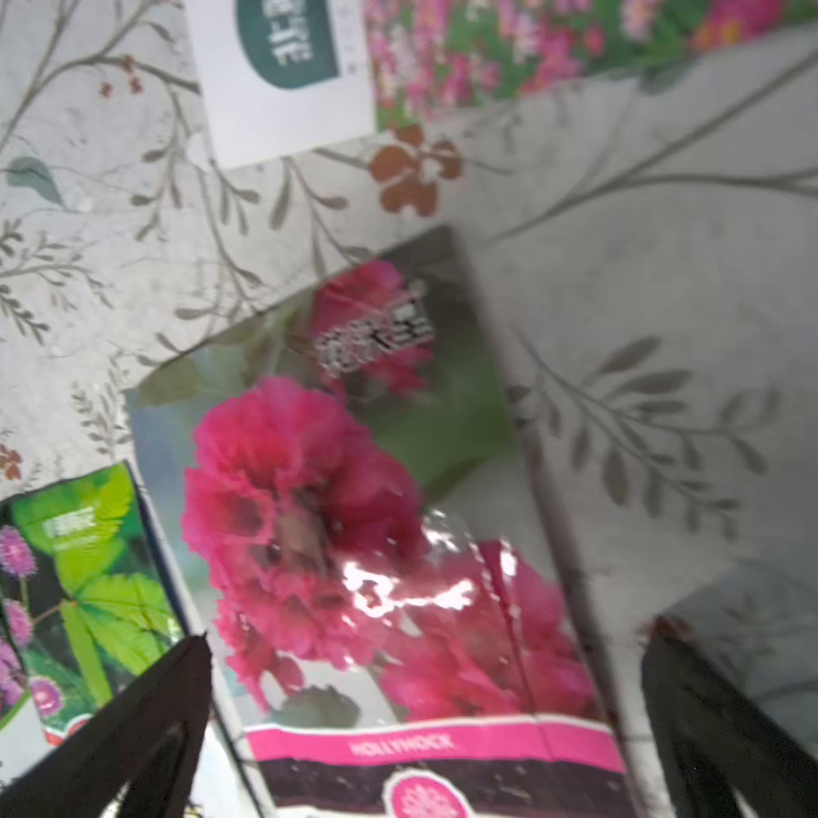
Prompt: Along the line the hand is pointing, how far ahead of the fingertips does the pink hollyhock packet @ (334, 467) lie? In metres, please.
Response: approx. 0.033 m

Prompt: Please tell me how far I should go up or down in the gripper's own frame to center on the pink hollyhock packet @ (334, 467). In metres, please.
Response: up 0.023 m

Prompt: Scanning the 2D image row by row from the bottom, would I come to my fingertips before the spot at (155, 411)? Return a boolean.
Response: true

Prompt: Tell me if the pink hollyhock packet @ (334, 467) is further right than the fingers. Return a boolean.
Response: false

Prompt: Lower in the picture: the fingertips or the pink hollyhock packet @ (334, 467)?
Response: the fingertips

